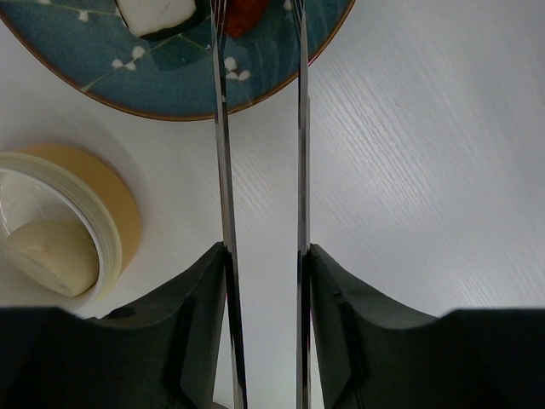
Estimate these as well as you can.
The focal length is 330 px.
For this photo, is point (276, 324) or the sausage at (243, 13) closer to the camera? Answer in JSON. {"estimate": "sausage at (243, 13)"}
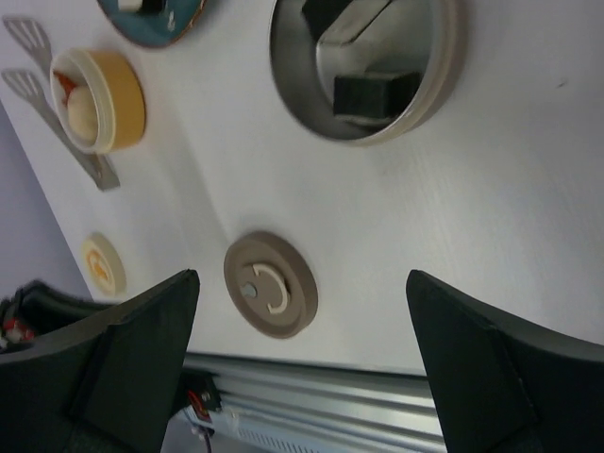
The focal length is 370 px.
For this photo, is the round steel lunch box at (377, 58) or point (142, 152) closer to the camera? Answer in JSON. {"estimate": "round steel lunch box at (377, 58)"}
